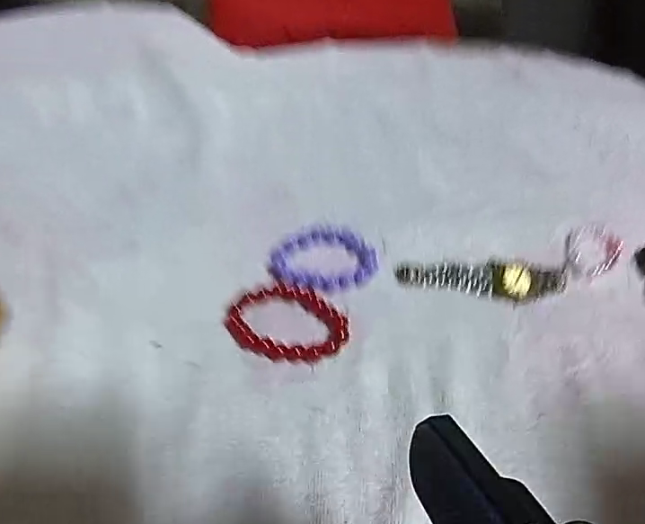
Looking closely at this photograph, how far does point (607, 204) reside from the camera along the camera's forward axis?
0.40 metres

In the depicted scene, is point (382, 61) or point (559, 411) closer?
point (559, 411)

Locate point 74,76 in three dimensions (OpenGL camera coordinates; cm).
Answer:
(-26.8, 21.1, -54.6)

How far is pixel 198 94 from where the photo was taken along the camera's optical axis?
0.53 m

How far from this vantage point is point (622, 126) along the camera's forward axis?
51.6 cm

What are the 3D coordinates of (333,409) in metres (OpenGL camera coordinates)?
(0.007, -0.070, -0.259)

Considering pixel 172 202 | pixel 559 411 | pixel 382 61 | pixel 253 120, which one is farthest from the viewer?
pixel 382 61

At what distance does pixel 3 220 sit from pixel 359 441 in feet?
1.03

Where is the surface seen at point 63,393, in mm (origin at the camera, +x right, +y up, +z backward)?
(-131, -69, -257)

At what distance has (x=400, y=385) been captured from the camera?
269 mm

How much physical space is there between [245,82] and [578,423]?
0.47 m

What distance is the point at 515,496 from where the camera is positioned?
85mm

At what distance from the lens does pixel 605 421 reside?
0.25 meters

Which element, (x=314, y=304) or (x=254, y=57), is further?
(x=254, y=57)

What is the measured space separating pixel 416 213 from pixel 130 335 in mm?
204

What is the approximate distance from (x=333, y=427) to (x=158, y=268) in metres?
0.15

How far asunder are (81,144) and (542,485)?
0.47 m

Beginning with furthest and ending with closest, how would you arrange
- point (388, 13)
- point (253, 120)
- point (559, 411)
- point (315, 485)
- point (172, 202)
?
point (388, 13)
point (253, 120)
point (172, 202)
point (559, 411)
point (315, 485)

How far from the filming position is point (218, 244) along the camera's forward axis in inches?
13.86

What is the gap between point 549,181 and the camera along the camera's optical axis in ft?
1.37

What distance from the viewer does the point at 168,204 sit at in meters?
0.39

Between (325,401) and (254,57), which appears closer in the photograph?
(325,401)

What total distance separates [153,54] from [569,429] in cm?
54.3
